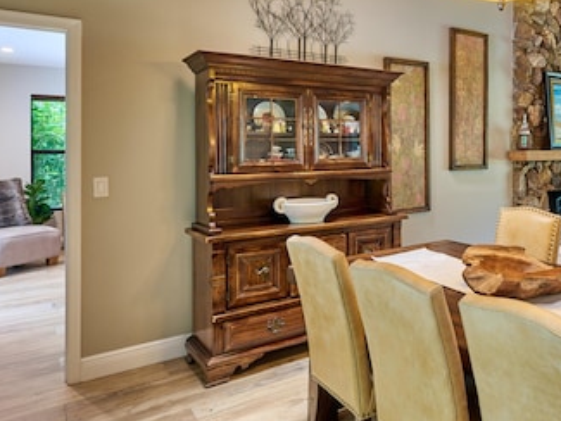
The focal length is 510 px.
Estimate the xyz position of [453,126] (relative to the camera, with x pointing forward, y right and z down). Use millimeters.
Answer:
(4229, 1515, -733)

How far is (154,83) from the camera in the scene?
10.8 ft

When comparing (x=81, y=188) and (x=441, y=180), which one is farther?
(x=441, y=180)

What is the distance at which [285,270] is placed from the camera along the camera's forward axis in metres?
3.34

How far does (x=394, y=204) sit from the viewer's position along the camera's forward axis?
13.3ft

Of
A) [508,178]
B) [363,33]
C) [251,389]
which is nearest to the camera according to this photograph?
[251,389]

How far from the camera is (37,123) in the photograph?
732cm

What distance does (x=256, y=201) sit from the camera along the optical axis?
3.55 m

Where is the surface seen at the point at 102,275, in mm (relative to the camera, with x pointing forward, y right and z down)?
(3345, -993, 350)

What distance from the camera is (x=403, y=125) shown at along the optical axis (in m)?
4.03

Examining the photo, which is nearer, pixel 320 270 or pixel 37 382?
pixel 320 270

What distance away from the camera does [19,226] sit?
20.9 ft

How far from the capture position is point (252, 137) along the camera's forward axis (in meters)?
3.20

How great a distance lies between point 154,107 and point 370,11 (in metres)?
1.77

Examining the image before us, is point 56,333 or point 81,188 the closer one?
point 81,188

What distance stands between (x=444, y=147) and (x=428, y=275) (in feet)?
7.23

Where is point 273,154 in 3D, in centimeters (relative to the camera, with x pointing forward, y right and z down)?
(325, -2, -36)

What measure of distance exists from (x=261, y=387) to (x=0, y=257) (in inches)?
148

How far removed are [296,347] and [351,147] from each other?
1396 millimetres

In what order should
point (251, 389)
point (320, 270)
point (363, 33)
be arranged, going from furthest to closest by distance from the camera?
point (363, 33), point (251, 389), point (320, 270)

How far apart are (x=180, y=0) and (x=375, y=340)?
2518 millimetres

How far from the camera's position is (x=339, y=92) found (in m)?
3.34

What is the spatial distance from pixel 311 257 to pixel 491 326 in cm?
87
